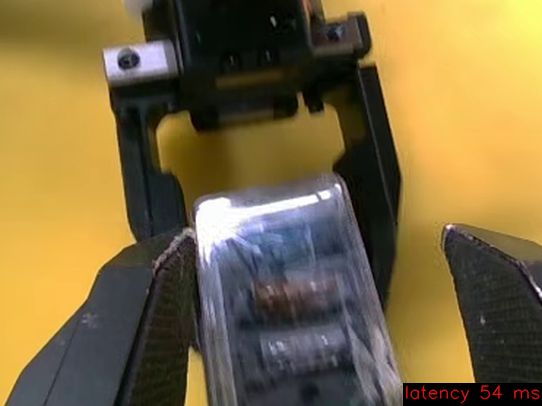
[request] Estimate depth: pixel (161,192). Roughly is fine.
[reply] ~6 in.
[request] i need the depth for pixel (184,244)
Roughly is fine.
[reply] ~4 in.
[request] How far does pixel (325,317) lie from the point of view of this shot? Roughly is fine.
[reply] ~5 in.
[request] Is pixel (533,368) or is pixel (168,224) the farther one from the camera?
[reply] Pixel (168,224).
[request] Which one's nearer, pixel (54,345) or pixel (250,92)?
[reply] Pixel (54,345).
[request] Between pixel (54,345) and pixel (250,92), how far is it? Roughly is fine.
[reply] ~5 in.
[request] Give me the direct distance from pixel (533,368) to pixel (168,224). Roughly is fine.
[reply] ~4 in.
